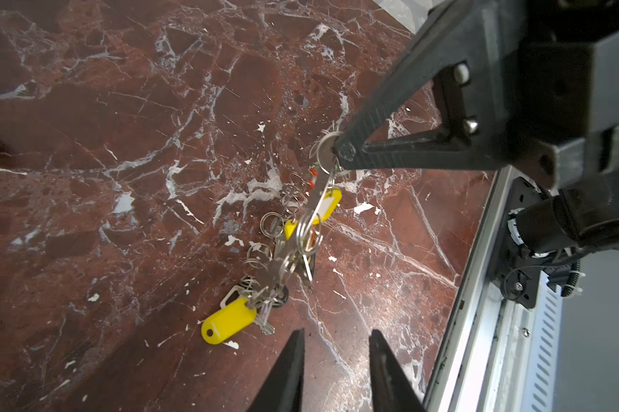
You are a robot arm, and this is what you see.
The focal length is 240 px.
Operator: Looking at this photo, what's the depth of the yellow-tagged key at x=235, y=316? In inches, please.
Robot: 7.8 inches
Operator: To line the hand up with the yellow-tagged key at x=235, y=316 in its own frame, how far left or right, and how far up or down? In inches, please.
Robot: 3.2 inches to the left, 3.0 inches down
